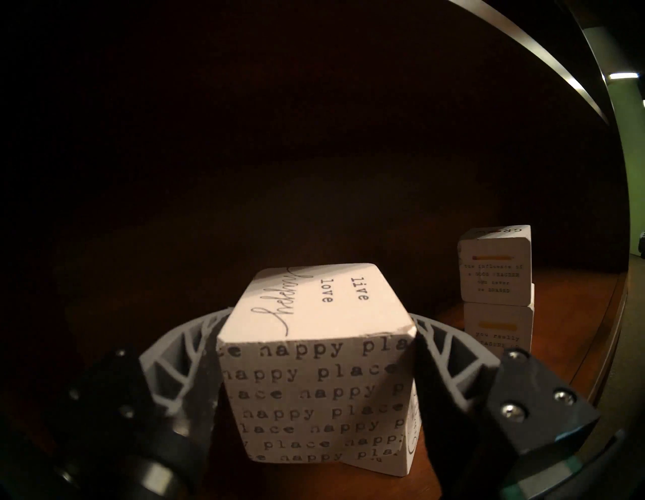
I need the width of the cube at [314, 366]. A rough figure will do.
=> Approx. 0.07 meters.
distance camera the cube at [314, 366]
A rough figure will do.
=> Approx. 0.09 meters.
